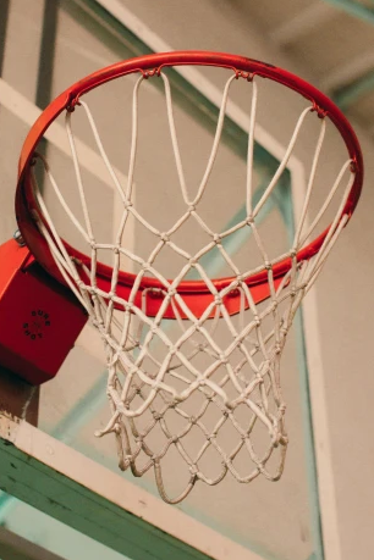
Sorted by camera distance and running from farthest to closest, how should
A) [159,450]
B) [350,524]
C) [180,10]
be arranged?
[180,10]
[350,524]
[159,450]

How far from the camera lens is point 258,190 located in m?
2.68

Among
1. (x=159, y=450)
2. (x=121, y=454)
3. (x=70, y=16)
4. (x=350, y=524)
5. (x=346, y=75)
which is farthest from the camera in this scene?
(x=346, y=75)

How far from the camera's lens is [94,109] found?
8.25ft

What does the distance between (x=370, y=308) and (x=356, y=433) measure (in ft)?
2.50

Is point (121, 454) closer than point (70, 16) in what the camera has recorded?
Yes

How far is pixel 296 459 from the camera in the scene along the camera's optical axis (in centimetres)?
245

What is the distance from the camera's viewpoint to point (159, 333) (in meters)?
1.79

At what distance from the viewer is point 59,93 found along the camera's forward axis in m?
2.51

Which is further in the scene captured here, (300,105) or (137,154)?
(300,105)

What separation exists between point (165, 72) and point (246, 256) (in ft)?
2.36

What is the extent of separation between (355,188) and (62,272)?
0.68 metres

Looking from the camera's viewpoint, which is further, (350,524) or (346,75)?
(346,75)

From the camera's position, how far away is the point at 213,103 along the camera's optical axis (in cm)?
274

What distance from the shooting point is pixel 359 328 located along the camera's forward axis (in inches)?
173

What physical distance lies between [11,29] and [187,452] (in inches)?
46.3

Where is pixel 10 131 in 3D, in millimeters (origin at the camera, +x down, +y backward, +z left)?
(-350, -2242, 414)

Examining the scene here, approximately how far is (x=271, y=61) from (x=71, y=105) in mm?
3065

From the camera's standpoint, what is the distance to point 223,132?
2.72 metres

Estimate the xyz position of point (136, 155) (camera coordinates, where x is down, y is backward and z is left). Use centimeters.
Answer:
(-32, -243, 13)

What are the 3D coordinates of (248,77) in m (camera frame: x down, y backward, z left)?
(-0.41, -1.95, -0.13)

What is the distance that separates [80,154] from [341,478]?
1963 millimetres

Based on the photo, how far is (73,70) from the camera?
262cm
